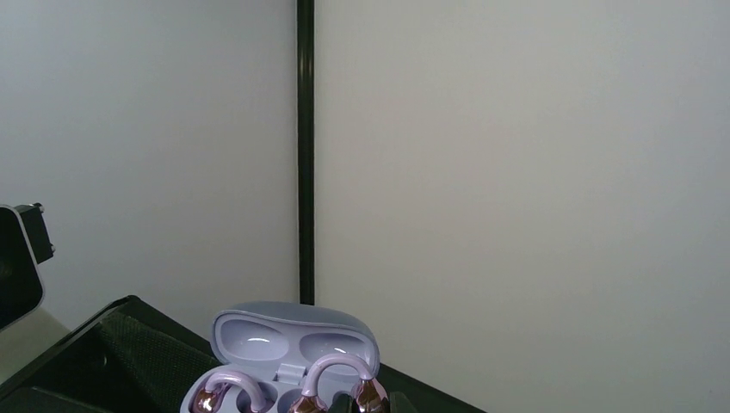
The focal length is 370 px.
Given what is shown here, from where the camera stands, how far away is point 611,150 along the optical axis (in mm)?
554

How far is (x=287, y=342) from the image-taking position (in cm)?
12.7

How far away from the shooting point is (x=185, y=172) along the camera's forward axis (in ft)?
2.290

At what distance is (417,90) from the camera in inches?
28.56

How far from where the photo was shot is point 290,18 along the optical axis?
84.4 cm

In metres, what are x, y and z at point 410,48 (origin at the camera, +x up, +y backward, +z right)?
(0.309, -0.721, 0.096)

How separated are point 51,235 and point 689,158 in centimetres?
91.7

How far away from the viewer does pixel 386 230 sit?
0.827 m

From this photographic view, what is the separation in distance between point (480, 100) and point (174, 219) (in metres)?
0.602

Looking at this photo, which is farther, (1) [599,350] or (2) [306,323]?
(1) [599,350]

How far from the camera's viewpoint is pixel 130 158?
61.8cm

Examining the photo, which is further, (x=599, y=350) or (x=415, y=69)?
(x=415, y=69)

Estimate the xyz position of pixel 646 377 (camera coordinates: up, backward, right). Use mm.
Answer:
(-266, -578, 449)

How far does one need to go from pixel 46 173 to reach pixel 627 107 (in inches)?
33.29

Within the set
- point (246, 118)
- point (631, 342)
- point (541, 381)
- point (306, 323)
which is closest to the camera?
point (306, 323)

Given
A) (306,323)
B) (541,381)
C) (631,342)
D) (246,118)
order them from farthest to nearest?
(246,118) → (541,381) → (631,342) → (306,323)

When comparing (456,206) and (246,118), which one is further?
(246,118)

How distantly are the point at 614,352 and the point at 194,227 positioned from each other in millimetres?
776

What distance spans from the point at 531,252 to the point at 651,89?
0.298 meters

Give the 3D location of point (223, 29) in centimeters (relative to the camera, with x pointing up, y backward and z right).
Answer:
(34.5, -71.6, -26.6)

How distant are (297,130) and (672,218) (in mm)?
743

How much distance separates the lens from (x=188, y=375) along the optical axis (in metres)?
0.143

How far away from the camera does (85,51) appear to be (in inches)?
21.51
